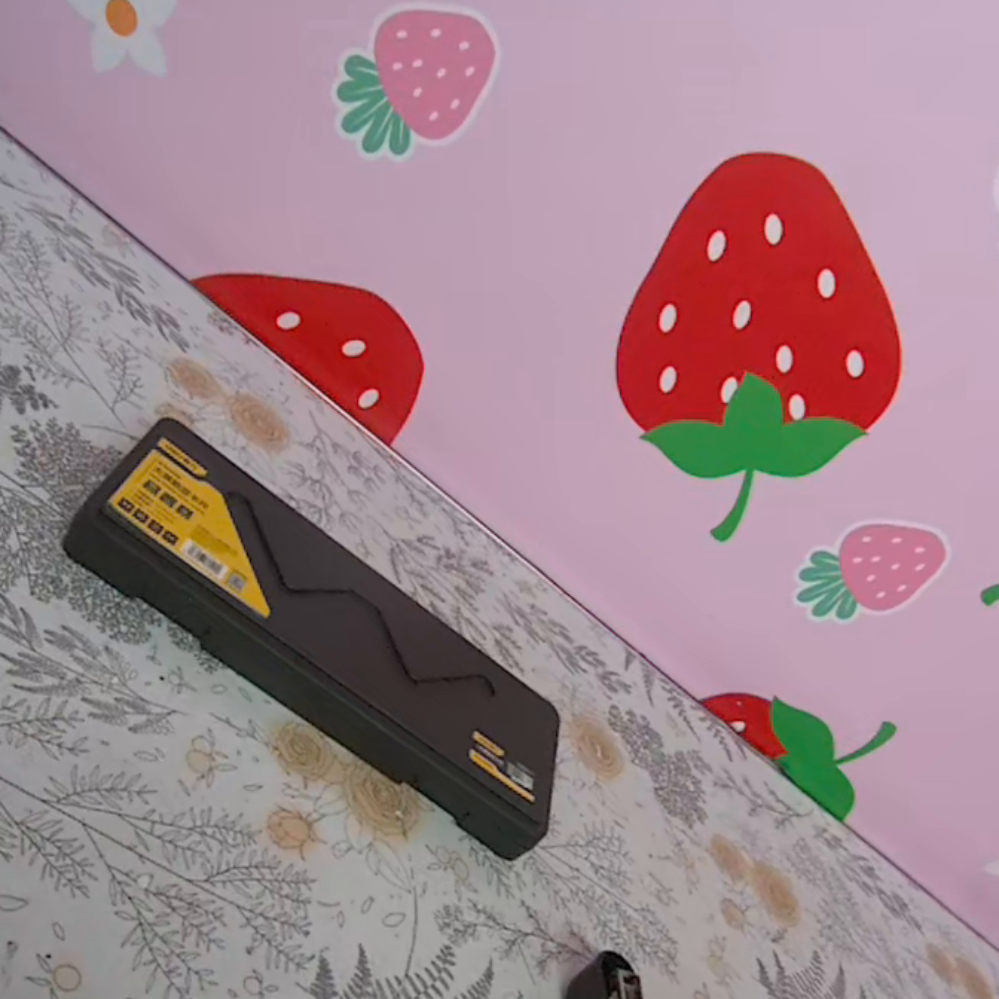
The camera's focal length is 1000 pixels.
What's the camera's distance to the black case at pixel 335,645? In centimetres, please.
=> 45.2 cm.
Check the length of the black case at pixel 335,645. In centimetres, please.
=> 24.3 cm.
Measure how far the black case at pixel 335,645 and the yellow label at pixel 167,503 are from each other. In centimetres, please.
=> 9.4 cm.
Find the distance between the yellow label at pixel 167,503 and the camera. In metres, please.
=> 0.437 m.
